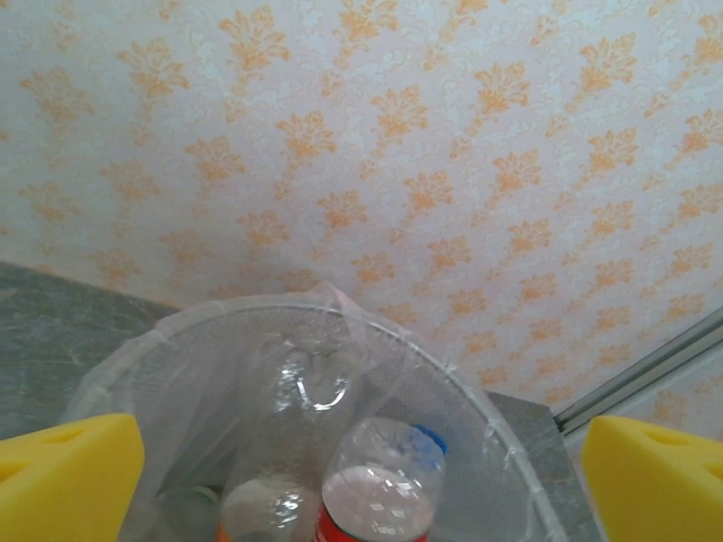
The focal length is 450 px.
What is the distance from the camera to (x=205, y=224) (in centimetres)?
49.5

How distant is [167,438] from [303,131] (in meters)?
0.291

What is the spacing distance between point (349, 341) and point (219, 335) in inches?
3.41

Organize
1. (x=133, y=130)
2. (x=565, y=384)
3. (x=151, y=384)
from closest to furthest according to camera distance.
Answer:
(x=151, y=384), (x=133, y=130), (x=565, y=384)

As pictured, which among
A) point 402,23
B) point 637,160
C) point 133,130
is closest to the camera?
point 402,23

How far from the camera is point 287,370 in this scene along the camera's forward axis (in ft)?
0.992

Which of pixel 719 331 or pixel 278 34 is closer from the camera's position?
pixel 278 34

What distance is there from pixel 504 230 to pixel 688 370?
40.0 centimetres

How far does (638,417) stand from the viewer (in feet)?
2.313

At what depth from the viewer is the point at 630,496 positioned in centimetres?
7.9

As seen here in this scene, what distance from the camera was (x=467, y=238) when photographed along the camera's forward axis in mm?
524

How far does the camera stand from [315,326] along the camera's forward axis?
29.8 centimetres

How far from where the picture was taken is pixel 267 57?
1.249ft

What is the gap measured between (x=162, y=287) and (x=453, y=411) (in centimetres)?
41.0

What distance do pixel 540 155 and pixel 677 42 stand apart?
0.459 ft

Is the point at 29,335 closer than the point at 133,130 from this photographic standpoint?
No

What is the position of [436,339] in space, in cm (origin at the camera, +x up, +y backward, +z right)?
(-9.8, -64.7, 11.7)

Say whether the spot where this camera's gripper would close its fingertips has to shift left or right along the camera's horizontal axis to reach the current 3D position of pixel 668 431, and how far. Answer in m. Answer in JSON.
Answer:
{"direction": "right", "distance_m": 0.057}

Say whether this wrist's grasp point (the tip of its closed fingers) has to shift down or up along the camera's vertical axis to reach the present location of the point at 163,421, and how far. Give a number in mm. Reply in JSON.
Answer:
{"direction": "down", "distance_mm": 54}

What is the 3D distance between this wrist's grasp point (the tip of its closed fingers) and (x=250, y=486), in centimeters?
21.4

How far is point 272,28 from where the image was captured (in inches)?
14.40

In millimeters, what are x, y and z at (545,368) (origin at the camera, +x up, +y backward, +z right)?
(-155, -710, 304)

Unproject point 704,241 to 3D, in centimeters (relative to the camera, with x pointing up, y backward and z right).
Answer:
(3.8, -54.0, 42.7)

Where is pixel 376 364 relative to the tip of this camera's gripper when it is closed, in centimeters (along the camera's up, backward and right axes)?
(-2.9, -21.3, 1.3)

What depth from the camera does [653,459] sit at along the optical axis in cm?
7.3

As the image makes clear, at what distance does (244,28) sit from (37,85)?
0.194 metres
